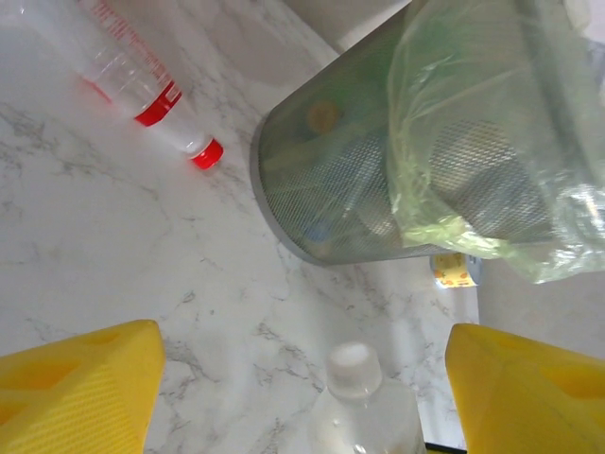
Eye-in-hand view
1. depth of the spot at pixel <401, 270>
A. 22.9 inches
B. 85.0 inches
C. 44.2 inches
A.
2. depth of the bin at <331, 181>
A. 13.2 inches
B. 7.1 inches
A.
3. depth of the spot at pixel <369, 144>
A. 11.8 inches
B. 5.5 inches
A.
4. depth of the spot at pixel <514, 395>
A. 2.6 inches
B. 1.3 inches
A.
